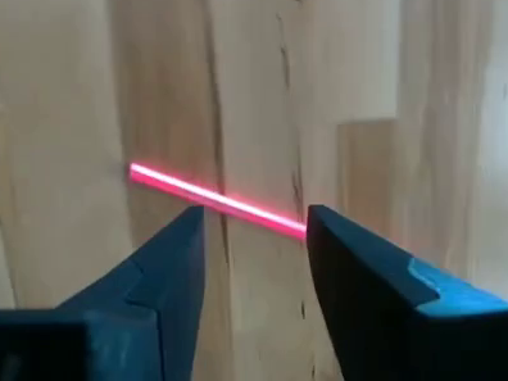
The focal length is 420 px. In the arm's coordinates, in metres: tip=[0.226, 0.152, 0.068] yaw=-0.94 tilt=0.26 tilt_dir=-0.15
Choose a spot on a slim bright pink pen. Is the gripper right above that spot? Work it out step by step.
Slim bright pink pen: at (216, 198)
Going straight down, the gripper lands at: (212, 159)
Gap right in the picture ≈ 0.002 m
Gap up in the picture ≈ -0.019 m
Picture right, in the arm's axes = (cos(yaw), sin(yaw)) = (cos(-0.94), sin(-0.94)) = (0.590, -0.808)
Picture up, in the arm's axes = (-sin(yaw), cos(yaw)) = (0.808, 0.590)
Move = gap right * picture right + gap up * picture up = 0.002 * (0.590, -0.808) + (-0.019) * (0.808, 0.590) = (-0.014, -0.013) m
Target = tip + move = (0.226, 0.152) + (-0.014, -0.013) = (0.212, 0.139) m
Length of the move = sqrt((-0.014)^2 + (-0.013)^2) = 0.019 m
Lined up (within 0.02 m)? 0.019 < 0.02, so yes
